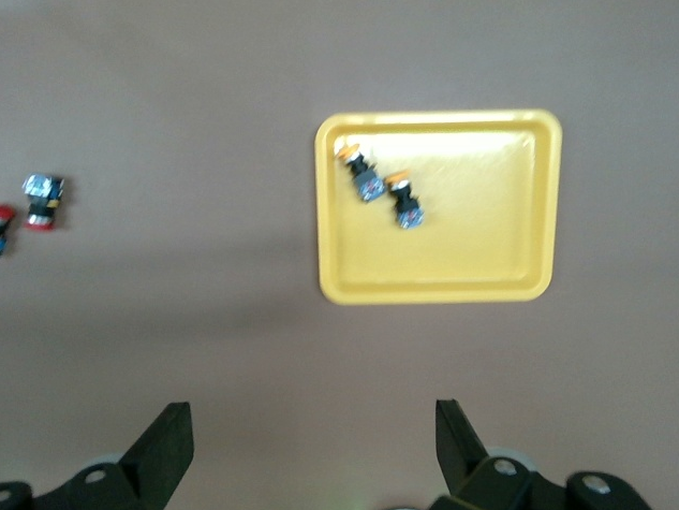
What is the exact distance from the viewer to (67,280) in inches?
25.01

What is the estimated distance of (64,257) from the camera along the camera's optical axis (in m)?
0.628

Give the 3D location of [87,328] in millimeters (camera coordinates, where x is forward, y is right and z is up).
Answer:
(648, -396, -115)

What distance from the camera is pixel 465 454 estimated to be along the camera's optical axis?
11.4 centimetres

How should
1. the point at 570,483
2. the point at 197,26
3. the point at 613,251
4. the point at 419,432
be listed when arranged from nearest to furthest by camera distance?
the point at 570,483
the point at 197,26
the point at 613,251
the point at 419,432

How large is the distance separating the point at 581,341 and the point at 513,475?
2.063 ft

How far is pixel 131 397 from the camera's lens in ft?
2.187

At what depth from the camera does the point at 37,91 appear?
586 mm

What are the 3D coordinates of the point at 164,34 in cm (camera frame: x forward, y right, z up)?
(56.8, -24.0, 30.2)

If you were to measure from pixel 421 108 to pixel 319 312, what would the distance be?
1.081 ft

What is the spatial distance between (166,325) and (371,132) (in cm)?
42.5

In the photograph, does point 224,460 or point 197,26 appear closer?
point 197,26

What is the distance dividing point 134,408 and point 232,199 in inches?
14.98

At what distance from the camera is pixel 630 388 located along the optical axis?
64.1cm

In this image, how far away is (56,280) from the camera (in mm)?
636

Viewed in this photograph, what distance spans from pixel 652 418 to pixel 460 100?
1.907 feet

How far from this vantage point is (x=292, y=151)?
592mm

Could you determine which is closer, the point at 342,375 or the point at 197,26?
the point at 197,26

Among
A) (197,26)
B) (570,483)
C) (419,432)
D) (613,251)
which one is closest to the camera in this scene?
(570,483)

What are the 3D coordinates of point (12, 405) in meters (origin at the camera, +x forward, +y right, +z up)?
(0.675, -0.535, -0.246)

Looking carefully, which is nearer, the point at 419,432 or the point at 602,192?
the point at 602,192

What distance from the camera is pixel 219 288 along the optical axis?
2.068 ft

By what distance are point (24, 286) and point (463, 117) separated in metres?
0.701
